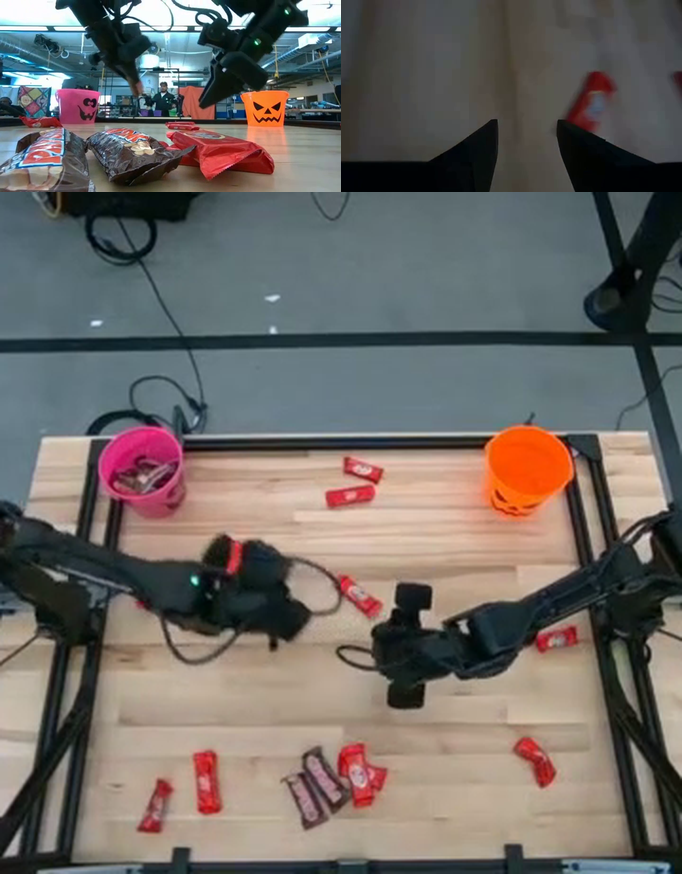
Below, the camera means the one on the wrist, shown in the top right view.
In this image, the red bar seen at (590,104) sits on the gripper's right.
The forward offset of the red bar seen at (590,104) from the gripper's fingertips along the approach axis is 3.0 inches.
